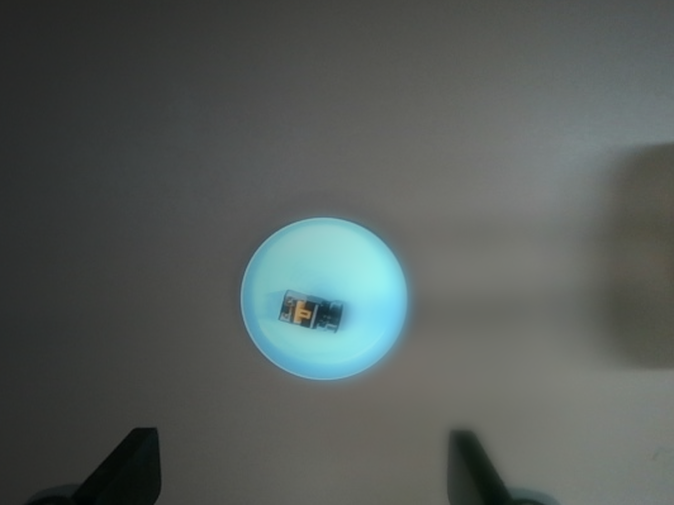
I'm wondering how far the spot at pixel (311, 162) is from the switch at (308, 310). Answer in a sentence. distance from the switch at (308, 310) to the spot at pixel (311, 162) is roughly 6.4 inches
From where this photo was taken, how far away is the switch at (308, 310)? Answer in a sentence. The camera sees the switch at (308, 310) at a depth of 20.8 inches.
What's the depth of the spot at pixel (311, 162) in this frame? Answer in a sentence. The distance between the lens and the spot at pixel (311, 162) is 21.5 inches.
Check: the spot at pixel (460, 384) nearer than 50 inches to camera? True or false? true
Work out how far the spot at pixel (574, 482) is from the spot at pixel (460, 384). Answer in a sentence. distance from the spot at pixel (574, 482) to the spot at pixel (460, 384) is roughly 7.6 inches
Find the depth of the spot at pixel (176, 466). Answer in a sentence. The z-distance from the camera to the spot at pixel (176, 466) is 23.3 inches.
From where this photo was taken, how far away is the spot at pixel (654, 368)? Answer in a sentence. The spot at pixel (654, 368) appears at a camera distance of 22.3 inches.
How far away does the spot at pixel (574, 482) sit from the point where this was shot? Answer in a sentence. The distance from the camera to the spot at pixel (574, 482) is 23.1 inches.
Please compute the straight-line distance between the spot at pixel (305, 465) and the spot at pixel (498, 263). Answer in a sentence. Going straight from the spot at pixel (305, 465) to the spot at pixel (498, 263) covers 13.1 inches.
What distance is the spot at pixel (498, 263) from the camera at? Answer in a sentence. Looking through the camera, the spot at pixel (498, 263) is about 21.9 inches away.
